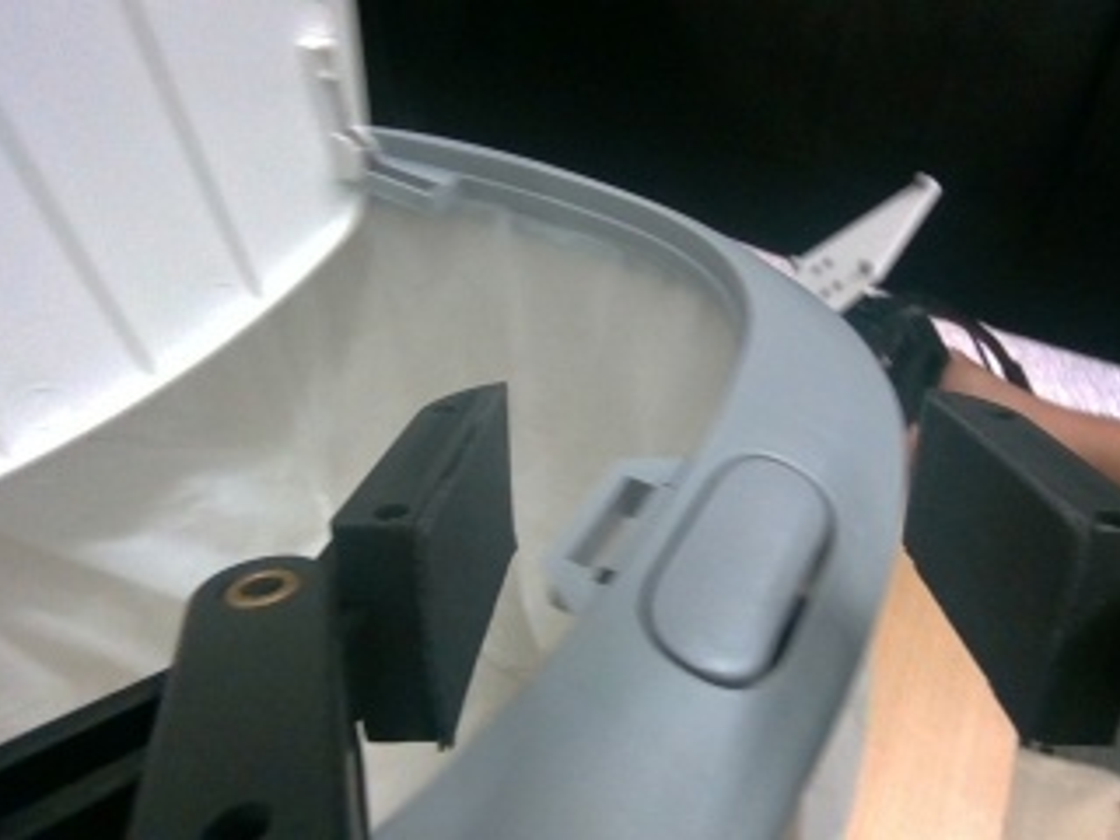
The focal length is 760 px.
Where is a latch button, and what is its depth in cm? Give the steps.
Location: (740, 568)
Opposite edges: (680, 539), (798, 598)
Apparent span = √((798 − 680)² + (598 − 539)²) = 132 px
Real span ≈ 1.9 cm
Depth = focal length × real span ÷ apparent span = 760 × 1.9 ÷ 132 = 10.9 cm
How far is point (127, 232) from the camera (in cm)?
16.2
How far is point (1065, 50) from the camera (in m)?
1.003
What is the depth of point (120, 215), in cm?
16.0
